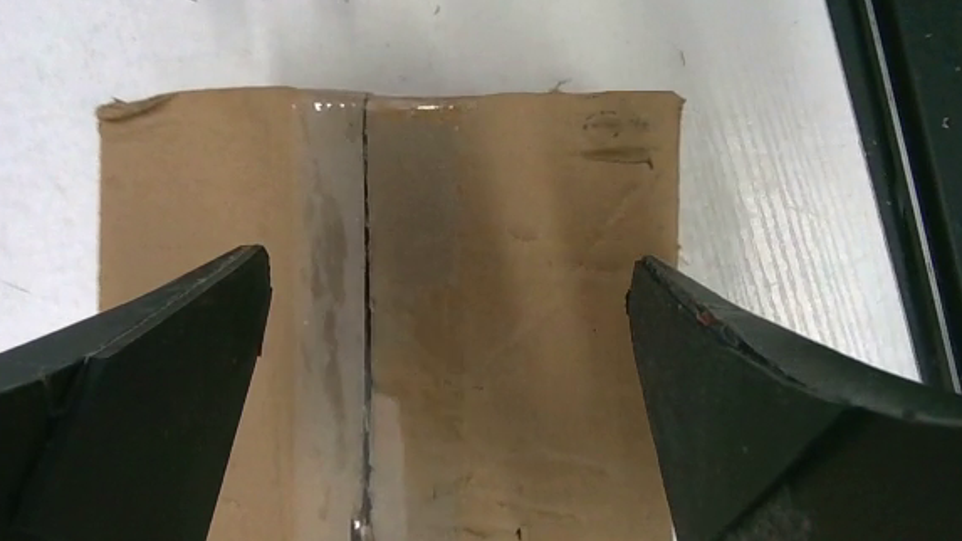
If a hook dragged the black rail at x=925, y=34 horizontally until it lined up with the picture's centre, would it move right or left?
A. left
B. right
A
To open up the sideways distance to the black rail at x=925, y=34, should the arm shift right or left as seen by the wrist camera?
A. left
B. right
A
